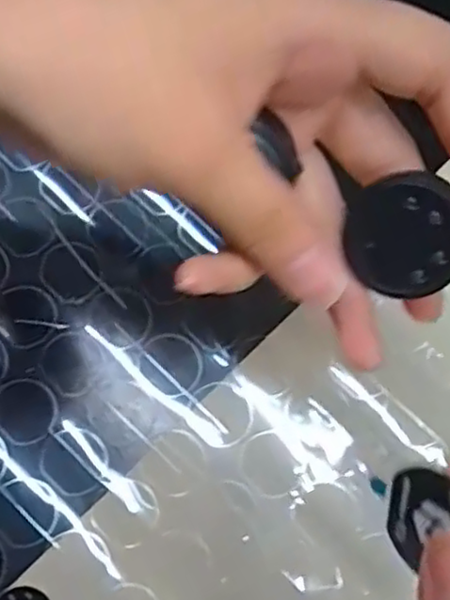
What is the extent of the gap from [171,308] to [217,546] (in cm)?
9.9

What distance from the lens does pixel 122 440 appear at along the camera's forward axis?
273 mm

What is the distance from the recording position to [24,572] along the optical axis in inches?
10.06

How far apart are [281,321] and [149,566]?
11.3 centimetres

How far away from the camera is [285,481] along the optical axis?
27.0 centimetres

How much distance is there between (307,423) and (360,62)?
160 millimetres

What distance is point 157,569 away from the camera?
0.259m

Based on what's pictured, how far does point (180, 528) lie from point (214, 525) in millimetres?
14

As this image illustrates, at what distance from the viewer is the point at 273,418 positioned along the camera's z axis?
276 millimetres

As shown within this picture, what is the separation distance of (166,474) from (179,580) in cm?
4.1

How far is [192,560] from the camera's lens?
0.857 ft

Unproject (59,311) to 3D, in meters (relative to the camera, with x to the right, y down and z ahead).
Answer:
(-0.070, 0.005, 0.286)

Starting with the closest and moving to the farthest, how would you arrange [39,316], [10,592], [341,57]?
[341,57] → [10,592] → [39,316]

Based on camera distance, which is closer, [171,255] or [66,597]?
[66,597]

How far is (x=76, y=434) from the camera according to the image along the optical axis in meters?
0.272

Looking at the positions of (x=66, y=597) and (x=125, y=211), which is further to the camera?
(x=125, y=211)

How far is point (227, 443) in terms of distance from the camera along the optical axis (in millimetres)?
273

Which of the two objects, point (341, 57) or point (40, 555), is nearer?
point (341, 57)

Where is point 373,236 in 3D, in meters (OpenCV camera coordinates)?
(0.036, -0.015, 0.164)

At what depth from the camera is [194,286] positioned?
0.169 m

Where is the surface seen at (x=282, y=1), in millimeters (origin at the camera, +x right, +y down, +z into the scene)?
(12, -63, 147)

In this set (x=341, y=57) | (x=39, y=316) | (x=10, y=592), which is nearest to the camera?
(x=341, y=57)

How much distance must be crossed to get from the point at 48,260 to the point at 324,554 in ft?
0.545
